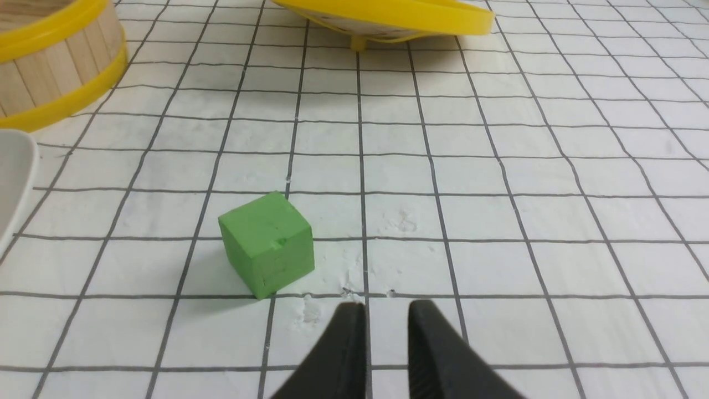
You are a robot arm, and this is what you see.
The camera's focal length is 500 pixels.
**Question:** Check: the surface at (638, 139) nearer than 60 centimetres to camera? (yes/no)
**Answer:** Yes

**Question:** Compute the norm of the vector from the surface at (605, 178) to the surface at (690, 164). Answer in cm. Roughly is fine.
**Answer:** ~7 centimetres

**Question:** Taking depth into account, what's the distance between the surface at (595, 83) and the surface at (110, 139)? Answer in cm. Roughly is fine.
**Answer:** ~38 centimetres

